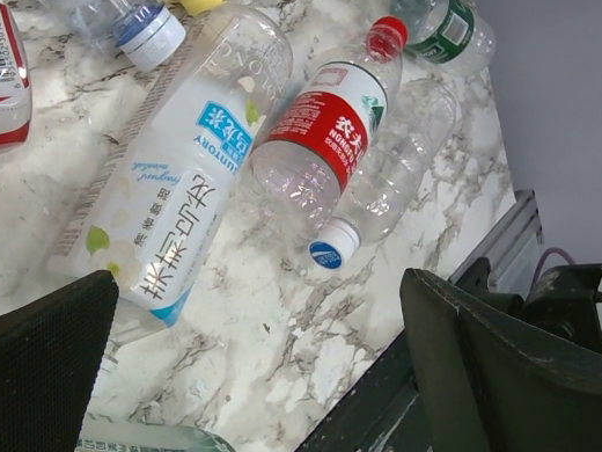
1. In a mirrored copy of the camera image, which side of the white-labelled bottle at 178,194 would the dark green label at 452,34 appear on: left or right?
left
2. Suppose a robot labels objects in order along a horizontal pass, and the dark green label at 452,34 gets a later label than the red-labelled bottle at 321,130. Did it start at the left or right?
left
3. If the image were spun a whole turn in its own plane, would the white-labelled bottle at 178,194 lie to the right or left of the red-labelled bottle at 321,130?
left
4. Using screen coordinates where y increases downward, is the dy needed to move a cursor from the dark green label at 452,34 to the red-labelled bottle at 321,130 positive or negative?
positive
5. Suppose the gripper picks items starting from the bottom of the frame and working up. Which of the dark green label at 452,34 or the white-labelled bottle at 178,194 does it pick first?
the white-labelled bottle
